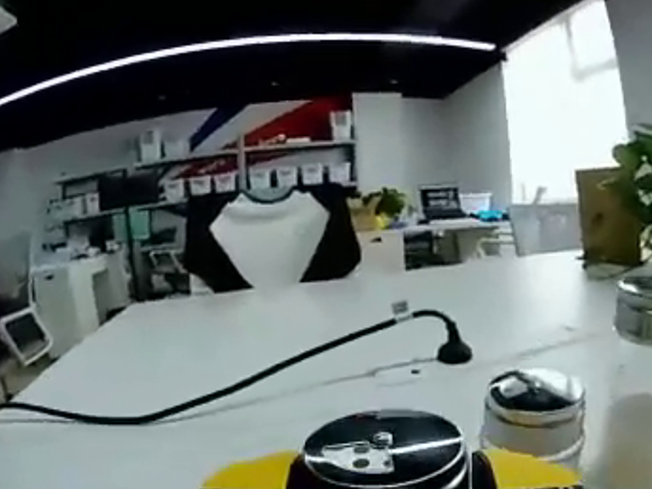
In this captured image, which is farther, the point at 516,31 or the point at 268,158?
the point at 268,158

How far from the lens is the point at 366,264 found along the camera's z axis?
8.912ft

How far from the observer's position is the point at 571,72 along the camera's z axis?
8.898 feet

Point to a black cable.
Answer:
[249, 380]

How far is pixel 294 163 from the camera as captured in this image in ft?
16.068

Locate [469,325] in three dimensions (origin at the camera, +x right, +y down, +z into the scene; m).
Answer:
(0.194, 0.109, 0.511)

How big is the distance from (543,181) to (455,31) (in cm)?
179.7

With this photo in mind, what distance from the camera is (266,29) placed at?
3.484 m

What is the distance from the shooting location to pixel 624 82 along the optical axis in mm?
2085

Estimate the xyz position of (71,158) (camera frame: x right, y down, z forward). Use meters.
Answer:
(-3.465, -1.202, 4.481)

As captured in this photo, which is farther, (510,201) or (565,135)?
(510,201)

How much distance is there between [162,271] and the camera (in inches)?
172.80

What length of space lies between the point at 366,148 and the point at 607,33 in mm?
3215

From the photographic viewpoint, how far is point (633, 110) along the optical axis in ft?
6.724

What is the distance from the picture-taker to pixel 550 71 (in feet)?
9.817

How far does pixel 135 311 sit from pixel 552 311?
836 millimetres

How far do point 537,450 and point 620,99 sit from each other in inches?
124.27

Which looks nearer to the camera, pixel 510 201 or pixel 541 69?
pixel 541 69
